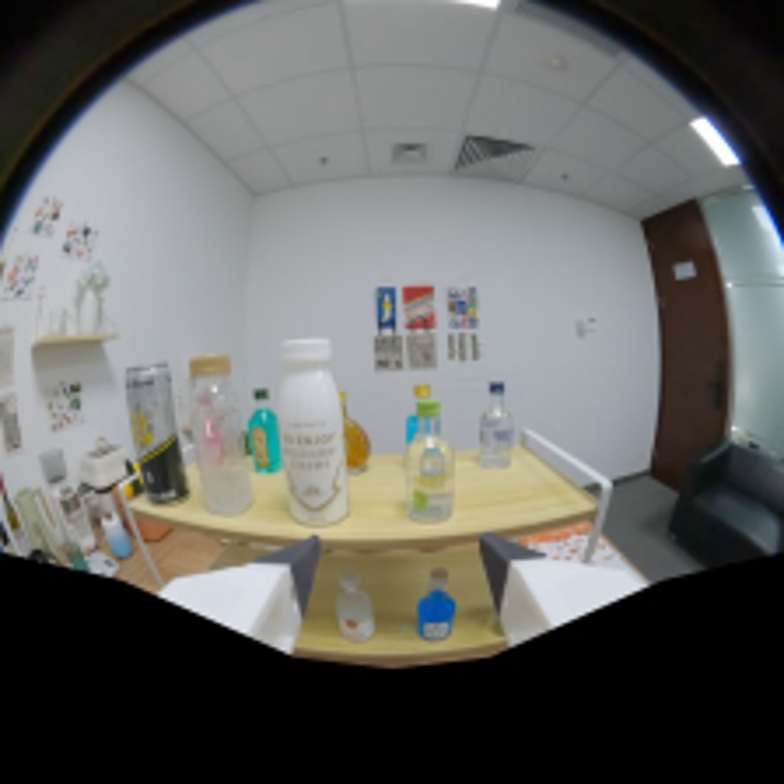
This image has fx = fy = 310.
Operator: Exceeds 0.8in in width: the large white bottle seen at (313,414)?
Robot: yes
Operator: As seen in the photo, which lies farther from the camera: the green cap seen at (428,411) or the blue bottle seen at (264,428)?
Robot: blue bottle
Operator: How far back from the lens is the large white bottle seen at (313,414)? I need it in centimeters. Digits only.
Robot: 21.8
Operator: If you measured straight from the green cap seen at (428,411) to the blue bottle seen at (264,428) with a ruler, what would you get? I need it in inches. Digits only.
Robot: 8.2
